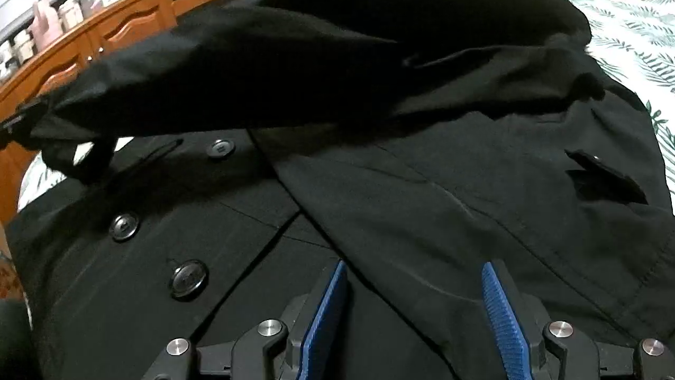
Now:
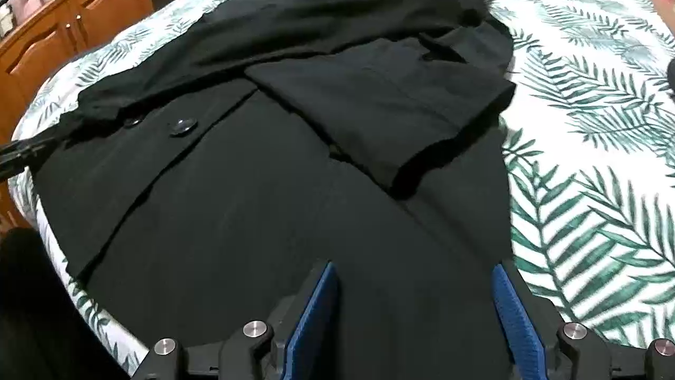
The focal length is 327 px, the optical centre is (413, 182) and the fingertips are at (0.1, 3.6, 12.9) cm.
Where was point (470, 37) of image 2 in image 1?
[598, 118]
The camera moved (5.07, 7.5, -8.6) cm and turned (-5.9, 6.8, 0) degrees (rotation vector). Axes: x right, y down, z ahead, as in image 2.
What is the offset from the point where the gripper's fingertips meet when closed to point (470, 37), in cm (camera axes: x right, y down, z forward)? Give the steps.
In image 1: (598, 118)
Lens distortion: too large to triangulate
Depth ≈ 28.8 cm
Right of the camera ≈ 5.5 cm
Down from the camera ≈ -13.8 cm
Offset = (right, down, depth) - fingertips = (5.5, -13.8, 28.8) - (0.1, 3.6, 12.9) = (5.4, -17.4, 15.9) cm
Between the fingers? no
